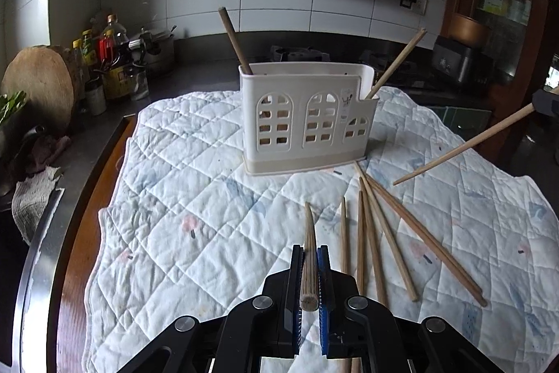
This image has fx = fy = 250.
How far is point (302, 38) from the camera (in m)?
1.03
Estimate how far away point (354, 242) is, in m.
0.28
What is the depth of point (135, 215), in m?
0.26
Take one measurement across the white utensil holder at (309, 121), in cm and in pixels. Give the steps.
Actual span ≈ 15.7 cm
Edges: (307, 62), (312, 170)
Apparent span = sqrt((312 - 307)^2 + (170 - 62)^2) = 108 px
